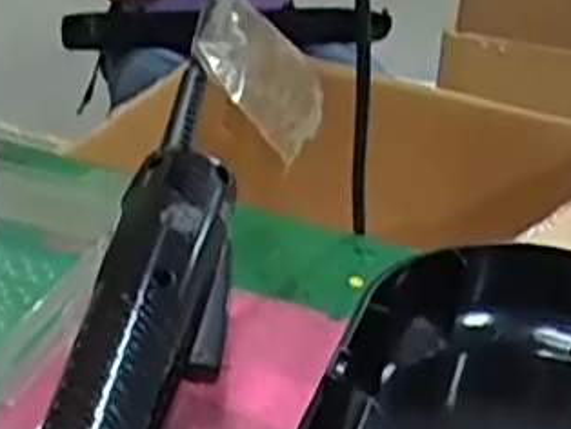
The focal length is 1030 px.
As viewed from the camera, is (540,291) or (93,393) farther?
(540,291)

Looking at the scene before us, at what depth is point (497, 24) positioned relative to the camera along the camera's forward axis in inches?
79.67

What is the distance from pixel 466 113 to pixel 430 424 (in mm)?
926

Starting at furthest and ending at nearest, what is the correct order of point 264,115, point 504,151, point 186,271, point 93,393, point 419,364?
point 504,151
point 419,364
point 264,115
point 186,271
point 93,393

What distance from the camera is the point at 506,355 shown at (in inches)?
16.11

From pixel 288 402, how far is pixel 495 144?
95.6cm

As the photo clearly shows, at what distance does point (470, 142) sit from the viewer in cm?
129.6

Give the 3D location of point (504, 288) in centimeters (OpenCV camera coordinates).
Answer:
(8.6, 2.9, 41.0)

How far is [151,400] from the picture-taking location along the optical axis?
0.990ft

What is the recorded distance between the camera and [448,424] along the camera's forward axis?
1.252ft

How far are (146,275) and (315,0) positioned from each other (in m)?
1.516

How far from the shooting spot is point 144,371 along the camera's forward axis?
30.5 cm

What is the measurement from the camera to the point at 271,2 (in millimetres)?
1762

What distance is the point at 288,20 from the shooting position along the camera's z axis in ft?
6.173

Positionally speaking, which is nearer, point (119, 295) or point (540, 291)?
point (119, 295)

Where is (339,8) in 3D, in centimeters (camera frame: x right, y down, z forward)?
(9.3, -36.0, 180.6)

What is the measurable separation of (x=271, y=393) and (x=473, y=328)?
8.5cm

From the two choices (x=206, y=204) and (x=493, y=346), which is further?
(x=493, y=346)

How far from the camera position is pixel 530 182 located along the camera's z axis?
1320 millimetres

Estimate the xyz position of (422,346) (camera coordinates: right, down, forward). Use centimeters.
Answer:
(5.3, 5.1, 40.5)

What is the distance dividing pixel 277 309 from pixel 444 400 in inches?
3.24

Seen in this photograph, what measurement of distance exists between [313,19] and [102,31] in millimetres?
412

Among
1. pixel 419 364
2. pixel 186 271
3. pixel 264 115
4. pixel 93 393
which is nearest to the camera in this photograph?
pixel 93 393
